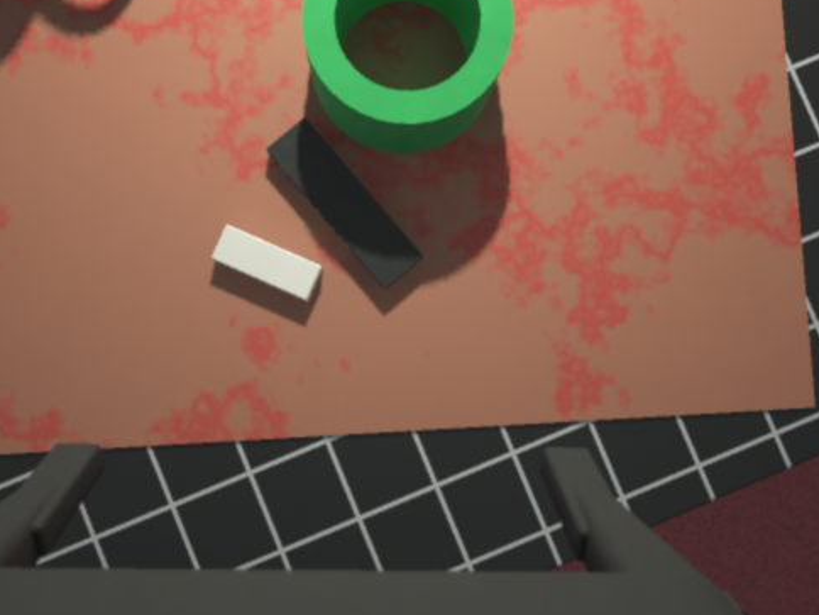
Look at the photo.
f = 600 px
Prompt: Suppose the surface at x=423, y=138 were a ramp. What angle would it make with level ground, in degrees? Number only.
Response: 90

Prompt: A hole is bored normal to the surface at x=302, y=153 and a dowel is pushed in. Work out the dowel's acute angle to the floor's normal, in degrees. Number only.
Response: 0

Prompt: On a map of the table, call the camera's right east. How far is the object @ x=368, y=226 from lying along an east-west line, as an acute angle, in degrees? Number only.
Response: 49

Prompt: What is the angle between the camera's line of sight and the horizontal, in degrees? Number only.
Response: 85

